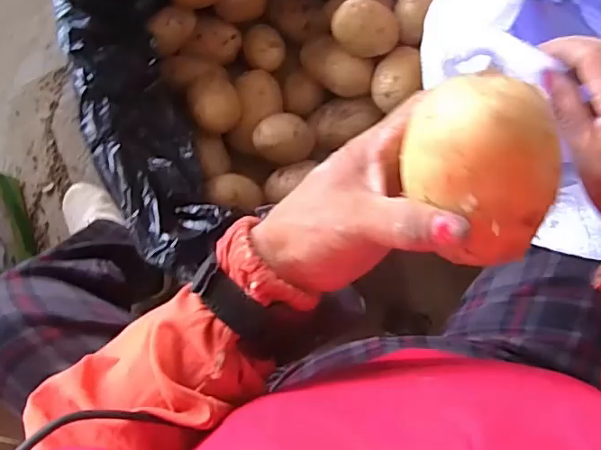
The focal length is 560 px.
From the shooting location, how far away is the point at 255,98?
2.240ft

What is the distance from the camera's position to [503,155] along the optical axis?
200 mm

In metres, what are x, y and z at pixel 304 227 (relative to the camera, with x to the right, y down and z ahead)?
(0.002, 0.001, 0.258)

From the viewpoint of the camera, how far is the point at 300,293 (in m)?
0.282

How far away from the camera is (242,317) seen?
277mm

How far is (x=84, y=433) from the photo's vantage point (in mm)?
273

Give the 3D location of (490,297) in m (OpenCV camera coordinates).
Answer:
(0.166, 0.063, 0.462)

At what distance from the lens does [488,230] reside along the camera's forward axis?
0.727 feet

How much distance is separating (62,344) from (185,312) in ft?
0.595

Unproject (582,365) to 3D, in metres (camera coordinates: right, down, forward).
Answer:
(0.222, 0.109, 0.388)

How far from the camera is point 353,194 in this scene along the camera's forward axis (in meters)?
0.248

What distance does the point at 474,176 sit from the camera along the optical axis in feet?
0.682

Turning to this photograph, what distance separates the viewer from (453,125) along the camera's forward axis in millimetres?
205
